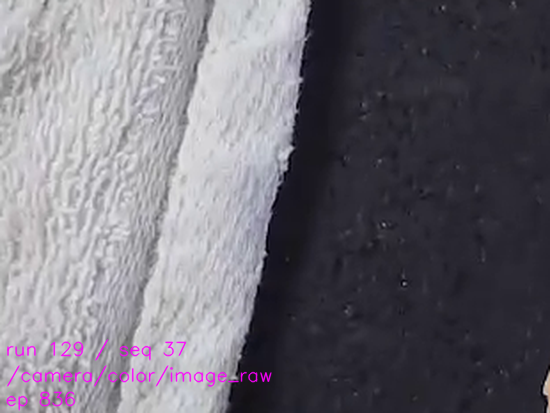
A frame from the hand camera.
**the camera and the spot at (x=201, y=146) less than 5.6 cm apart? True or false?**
false

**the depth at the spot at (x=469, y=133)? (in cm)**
~12.5 cm

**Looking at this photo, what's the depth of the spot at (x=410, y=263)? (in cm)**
~12.2 cm

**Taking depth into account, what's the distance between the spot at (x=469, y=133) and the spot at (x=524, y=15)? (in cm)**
~2.0 cm

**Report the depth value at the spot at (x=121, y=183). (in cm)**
~12.5 cm

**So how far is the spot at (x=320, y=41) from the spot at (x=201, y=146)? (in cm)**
~2.2 cm

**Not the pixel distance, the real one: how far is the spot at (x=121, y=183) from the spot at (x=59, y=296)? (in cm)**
~1.7 cm

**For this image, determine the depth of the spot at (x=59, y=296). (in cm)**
~12.2 cm

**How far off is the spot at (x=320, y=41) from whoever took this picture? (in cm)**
~12.9 cm

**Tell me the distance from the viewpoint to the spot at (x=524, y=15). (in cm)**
~12.9 cm

